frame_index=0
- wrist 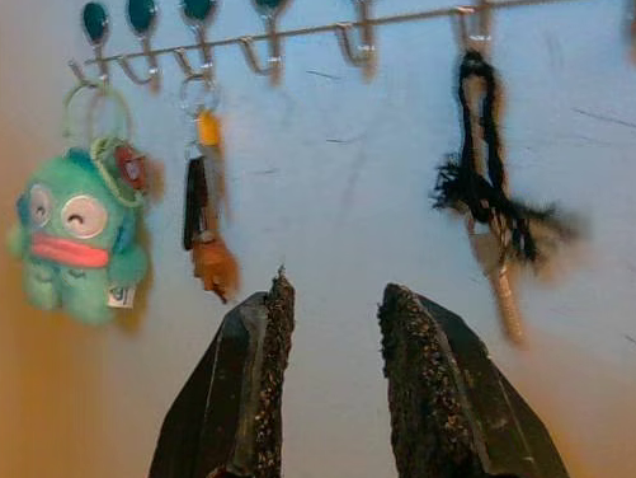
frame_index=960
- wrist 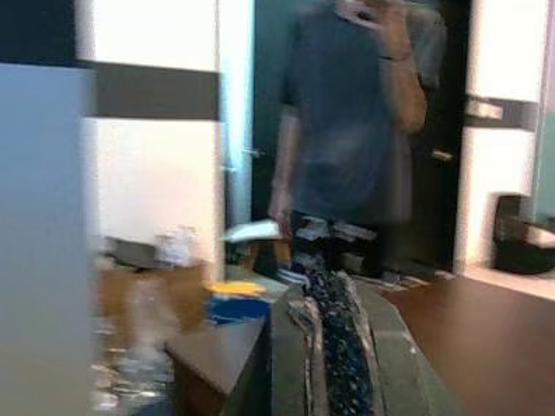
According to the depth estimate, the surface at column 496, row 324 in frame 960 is 87.4 cm from the camera.
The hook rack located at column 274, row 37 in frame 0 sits 19.1 cm from the camera.
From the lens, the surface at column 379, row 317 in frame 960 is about 8.5 cm away.
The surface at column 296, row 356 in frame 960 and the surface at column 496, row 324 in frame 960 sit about 87.7 cm from each other.
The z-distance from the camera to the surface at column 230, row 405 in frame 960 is 7.6 cm.
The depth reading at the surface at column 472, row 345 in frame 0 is 8.9 cm.
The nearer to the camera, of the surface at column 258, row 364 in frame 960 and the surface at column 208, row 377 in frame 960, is the surface at column 258, row 364 in frame 960.
